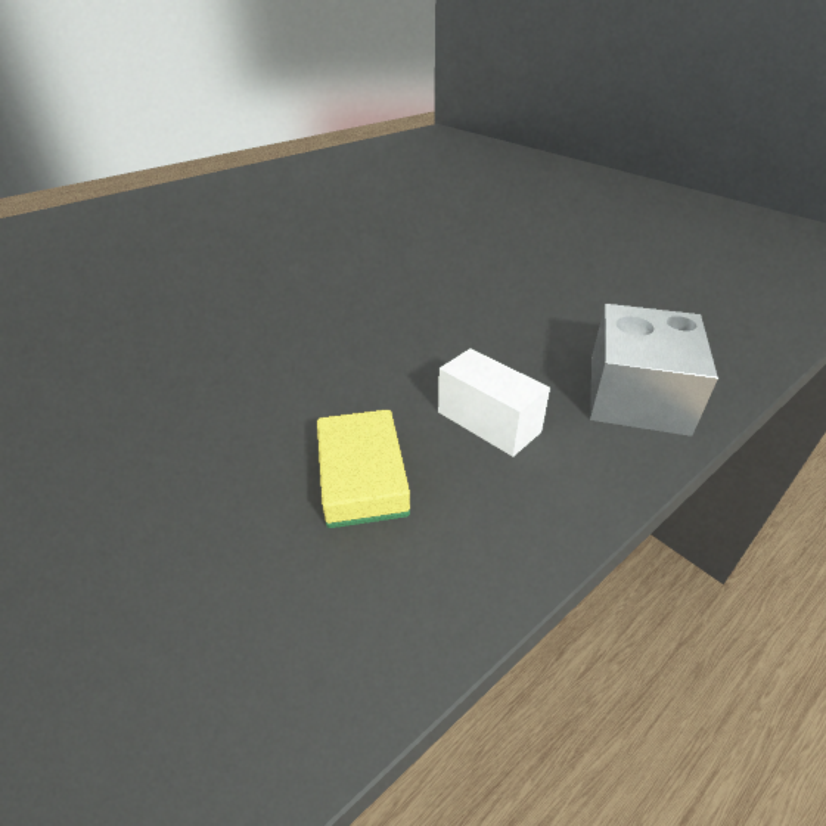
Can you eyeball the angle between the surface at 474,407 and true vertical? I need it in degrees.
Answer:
0°
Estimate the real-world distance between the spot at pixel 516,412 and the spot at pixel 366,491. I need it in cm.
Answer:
14.2 centimetres
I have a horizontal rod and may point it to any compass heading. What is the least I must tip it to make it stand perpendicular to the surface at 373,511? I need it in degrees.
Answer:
1°
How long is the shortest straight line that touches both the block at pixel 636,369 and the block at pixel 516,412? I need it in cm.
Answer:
5.2 centimetres
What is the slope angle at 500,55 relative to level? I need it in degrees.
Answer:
90°
